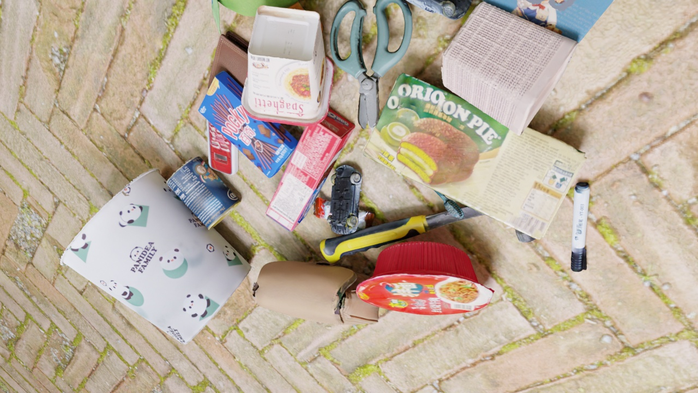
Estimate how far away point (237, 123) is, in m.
0.753
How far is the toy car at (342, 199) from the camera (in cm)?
76.0
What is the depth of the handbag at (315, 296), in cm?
82.9
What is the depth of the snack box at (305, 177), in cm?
77.1
